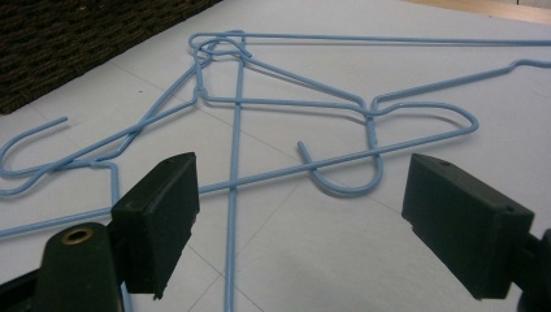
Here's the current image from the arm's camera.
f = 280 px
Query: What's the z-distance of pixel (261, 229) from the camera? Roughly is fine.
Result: 17 centimetres
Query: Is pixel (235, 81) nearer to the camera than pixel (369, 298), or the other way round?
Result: Pixel (369, 298)
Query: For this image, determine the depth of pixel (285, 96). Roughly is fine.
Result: 26 centimetres
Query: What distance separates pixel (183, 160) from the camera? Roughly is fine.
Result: 9 centimetres
